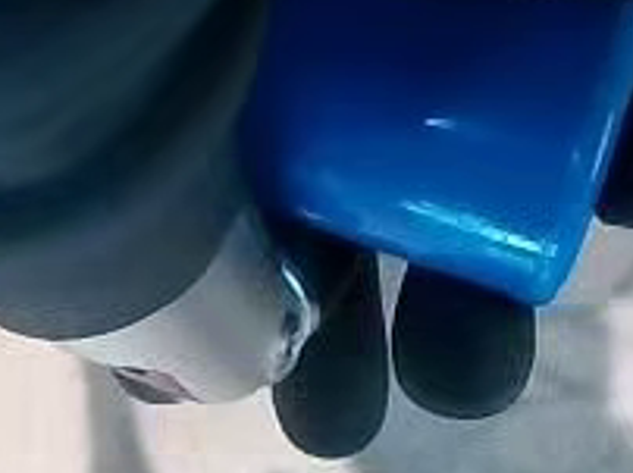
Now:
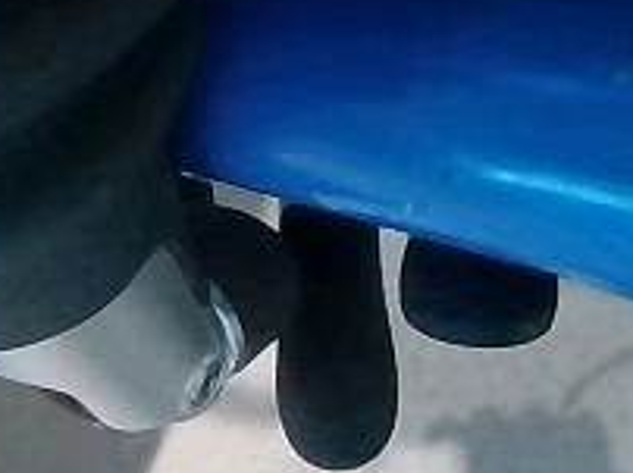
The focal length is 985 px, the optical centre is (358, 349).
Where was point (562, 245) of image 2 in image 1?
moved
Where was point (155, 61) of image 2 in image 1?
on the gripper
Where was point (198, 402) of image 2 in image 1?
on the gripper
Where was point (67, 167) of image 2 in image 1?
on the gripper
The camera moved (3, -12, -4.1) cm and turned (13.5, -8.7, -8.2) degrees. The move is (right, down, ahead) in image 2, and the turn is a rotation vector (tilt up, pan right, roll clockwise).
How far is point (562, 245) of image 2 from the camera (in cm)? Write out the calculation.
Match in image 1: it moved, so can't triangulate
Depth by eye ≈ 8.4 cm
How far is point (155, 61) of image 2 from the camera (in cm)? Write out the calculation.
Match in image 1: it moves with the camera, so can't triangulate
Depth by eye ≈ 7.5 cm
